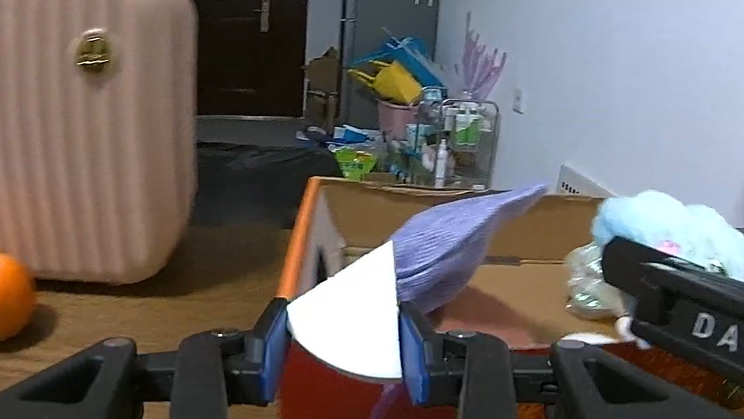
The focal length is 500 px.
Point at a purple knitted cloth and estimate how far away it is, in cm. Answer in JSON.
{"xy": [441, 245], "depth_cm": 23.2}
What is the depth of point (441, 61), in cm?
271.7
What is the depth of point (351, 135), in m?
2.819
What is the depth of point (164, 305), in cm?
34.0
